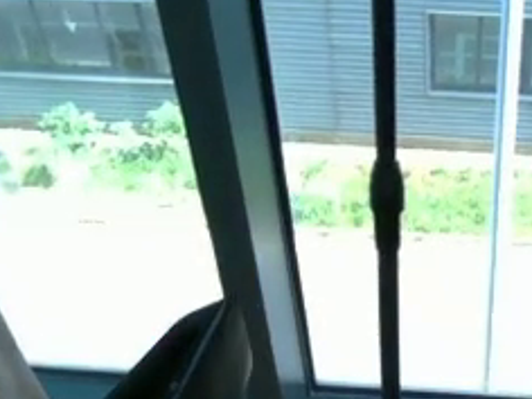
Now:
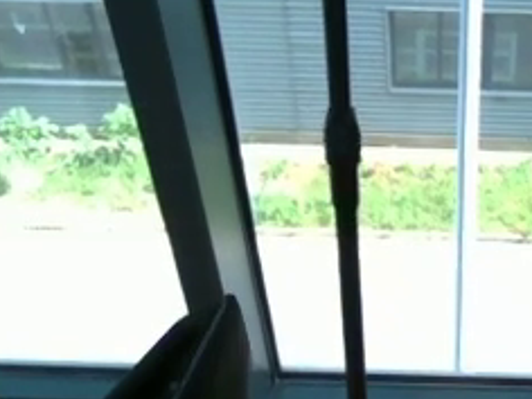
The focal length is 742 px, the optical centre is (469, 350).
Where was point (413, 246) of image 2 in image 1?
[446, 250]
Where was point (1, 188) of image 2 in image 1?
[47, 181]
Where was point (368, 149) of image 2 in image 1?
[406, 154]
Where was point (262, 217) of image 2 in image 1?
[299, 216]
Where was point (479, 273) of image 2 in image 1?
[511, 282]
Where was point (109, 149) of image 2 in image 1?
[152, 146]
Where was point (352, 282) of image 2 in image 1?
[389, 302]
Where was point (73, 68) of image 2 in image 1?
[121, 66]
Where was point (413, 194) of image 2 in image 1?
[448, 198]
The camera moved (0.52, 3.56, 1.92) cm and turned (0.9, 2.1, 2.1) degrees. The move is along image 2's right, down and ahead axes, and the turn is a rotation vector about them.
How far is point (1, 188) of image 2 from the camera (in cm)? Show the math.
In image 1: (47, 181)
Lens distortion: too large to triangulate
Estimated depth ~ 126.9 cm
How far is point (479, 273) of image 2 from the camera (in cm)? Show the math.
In image 1: (511, 282)
Lens distortion: small
With the camera's turn undone = (511, 282) rotated by (-0.9, -2.1, -2.1) degrees = (481, 293)
Disparity in y = 293 - 273 = 20 px
Pixels from centre = 293 - 350 = -57 px
Depth = (focal length * move down - pixels from centre * move ahead) / disparity = (742 * 3.56 - (-57) * 1.92) / 20 = (2641.52 - (-109.44)) / 20 = 2750.96 / 20 = 137.5 cm
